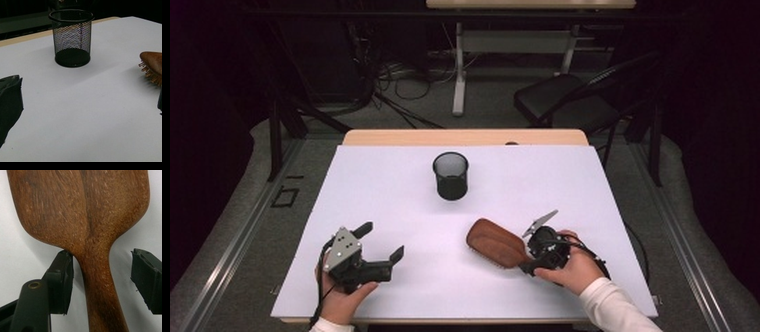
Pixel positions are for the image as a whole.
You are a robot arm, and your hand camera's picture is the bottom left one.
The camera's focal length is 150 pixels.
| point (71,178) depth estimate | 69 mm |
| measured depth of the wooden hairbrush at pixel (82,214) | 70 mm |
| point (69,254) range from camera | 86 mm |
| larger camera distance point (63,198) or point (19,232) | point (19,232) |
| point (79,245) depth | 73 mm |
